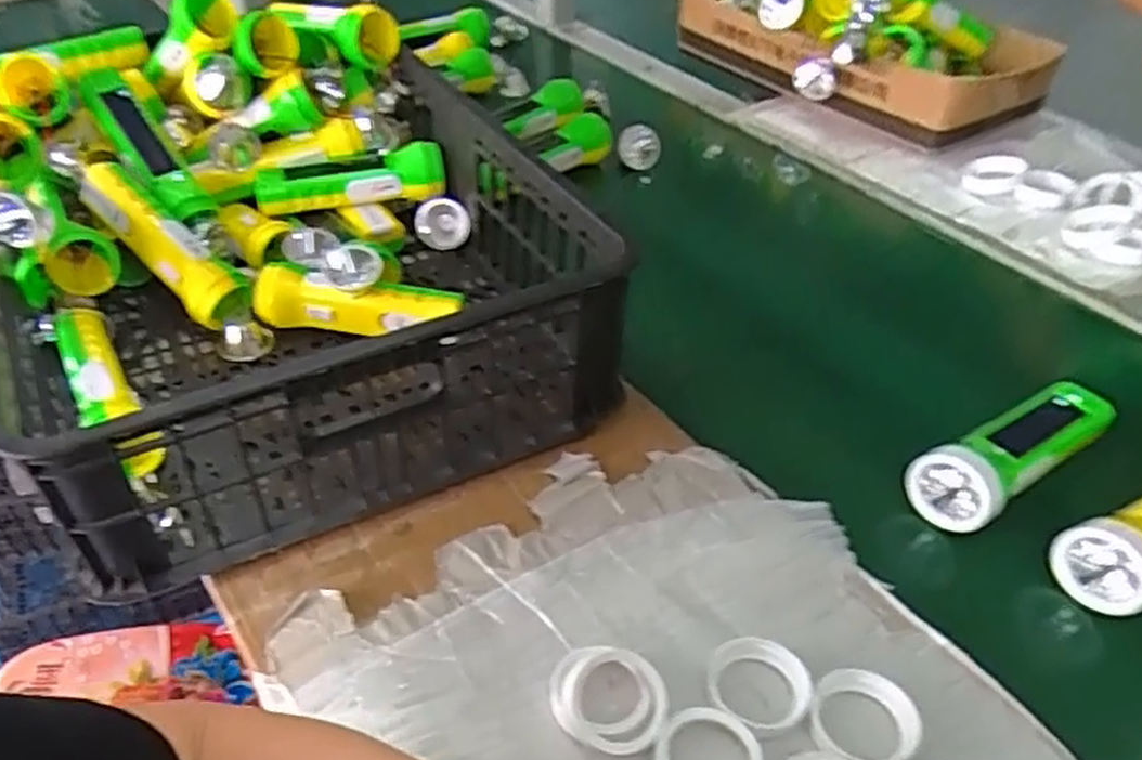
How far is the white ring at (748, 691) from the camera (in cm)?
46.5
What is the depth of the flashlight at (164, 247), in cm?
65.7
